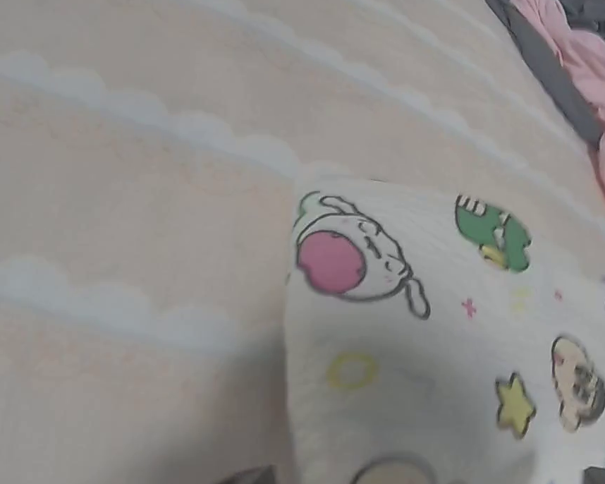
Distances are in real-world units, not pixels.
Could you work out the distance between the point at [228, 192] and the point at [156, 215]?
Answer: Roughly 2.8 centimeters.
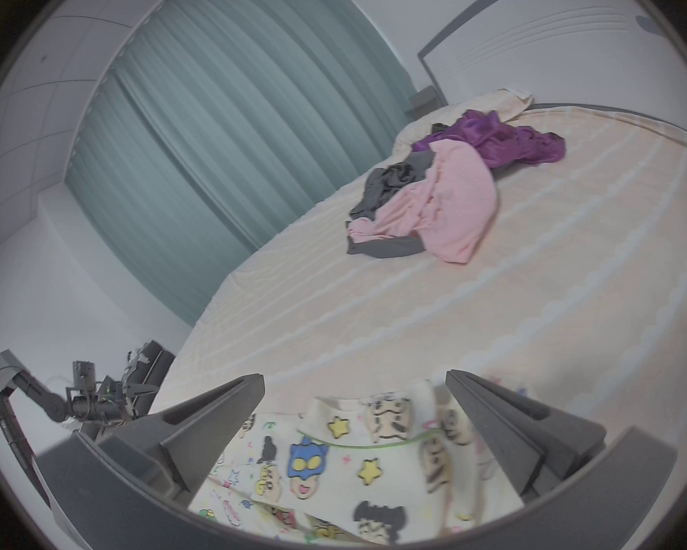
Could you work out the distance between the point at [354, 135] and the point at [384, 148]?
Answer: Roughly 25.7 centimeters.
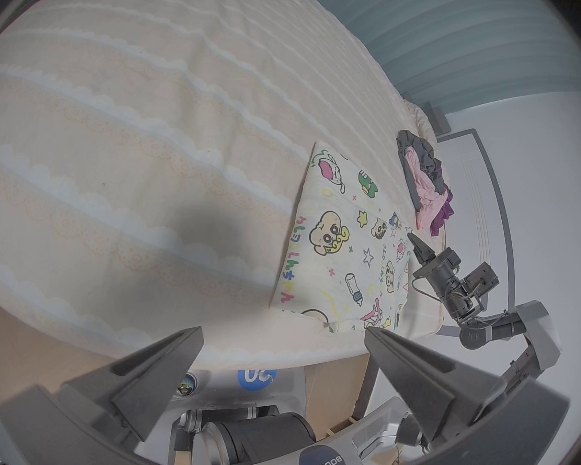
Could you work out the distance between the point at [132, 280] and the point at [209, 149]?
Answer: Roughly 12.0 centimeters.
